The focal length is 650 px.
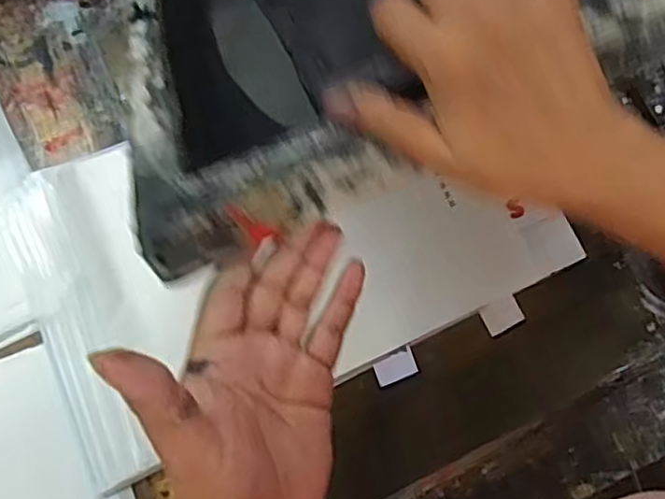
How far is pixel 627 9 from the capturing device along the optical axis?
31.7 centimetres

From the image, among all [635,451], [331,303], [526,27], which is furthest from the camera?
[635,451]

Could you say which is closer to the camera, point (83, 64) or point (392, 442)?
point (83, 64)

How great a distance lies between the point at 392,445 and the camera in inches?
33.82

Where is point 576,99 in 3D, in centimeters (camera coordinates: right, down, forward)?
(11.6, -7.1, 28.6)

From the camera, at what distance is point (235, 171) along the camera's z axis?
345 millimetres

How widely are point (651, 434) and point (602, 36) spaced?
1.365 ft

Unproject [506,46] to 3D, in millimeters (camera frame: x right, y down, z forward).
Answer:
(81, -94, 283)

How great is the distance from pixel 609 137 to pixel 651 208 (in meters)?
0.040

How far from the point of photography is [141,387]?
0.952ft

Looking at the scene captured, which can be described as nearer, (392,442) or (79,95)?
(79,95)

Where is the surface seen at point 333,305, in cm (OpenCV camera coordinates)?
(0.4, 3.0, 37.7)

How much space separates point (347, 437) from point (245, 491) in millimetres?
560

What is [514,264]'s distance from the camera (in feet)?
2.025

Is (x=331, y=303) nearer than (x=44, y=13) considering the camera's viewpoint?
Yes

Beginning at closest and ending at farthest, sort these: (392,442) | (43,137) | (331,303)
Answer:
(331,303) → (43,137) → (392,442)

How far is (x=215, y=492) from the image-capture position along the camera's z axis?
307 mm

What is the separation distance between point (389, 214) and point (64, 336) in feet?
1.058

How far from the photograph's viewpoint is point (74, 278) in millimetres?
661

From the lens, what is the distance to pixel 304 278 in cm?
37.5

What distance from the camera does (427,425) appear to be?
0.859m

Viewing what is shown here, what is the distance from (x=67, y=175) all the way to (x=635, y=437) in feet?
1.965

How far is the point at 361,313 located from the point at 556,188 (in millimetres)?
355
